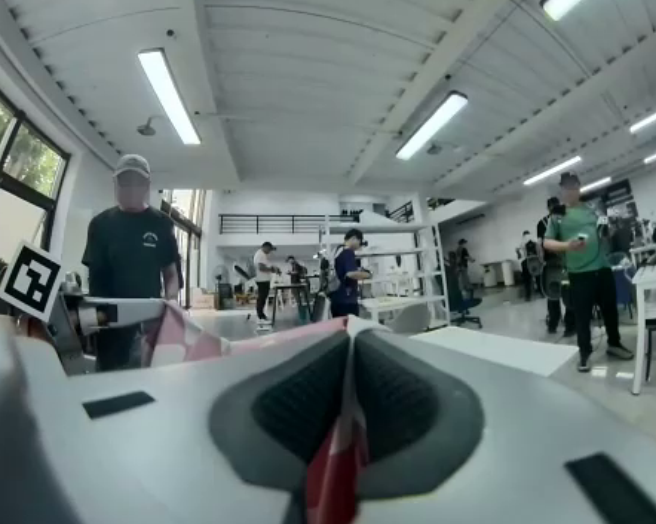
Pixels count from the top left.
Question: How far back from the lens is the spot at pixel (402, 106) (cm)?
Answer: About 192.5 cm

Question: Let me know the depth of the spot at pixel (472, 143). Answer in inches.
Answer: About 106.9 in

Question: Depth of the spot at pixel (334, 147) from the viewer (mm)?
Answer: About 2965 mm

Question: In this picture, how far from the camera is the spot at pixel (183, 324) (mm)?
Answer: About 279 mm

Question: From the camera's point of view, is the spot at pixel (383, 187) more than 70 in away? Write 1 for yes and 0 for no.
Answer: 1

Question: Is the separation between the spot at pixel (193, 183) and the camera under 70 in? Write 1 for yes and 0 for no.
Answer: 0

